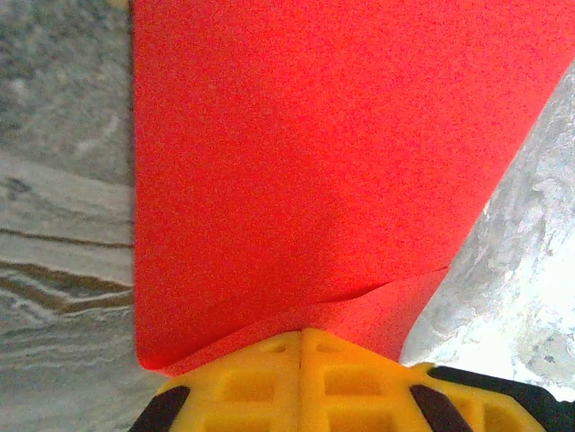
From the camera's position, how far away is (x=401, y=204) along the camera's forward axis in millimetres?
87

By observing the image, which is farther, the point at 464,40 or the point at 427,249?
the point at 427,249

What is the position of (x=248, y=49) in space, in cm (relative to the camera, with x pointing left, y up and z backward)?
(0.6, 2.2, -4.7)

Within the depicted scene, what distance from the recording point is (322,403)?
0.057 m

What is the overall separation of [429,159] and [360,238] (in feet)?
0.083

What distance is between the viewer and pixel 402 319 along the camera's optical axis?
12.8 centimetres

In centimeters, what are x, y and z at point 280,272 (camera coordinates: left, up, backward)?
(0.2, -1.2, -7.4)

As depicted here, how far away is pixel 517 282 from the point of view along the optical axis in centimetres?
20.6

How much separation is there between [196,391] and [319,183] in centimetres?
4.3

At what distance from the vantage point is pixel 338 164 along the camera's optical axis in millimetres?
68

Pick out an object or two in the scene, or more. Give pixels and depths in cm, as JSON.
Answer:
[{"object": "table", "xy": [63, 226], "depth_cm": 4.4}]

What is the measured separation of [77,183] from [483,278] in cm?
17.0

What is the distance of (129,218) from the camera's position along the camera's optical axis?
0.160 feet

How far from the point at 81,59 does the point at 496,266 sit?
180mm

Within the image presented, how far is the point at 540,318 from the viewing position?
0.351 meters

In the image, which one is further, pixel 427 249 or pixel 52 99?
pixel 427 249

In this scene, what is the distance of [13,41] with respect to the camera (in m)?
0.033
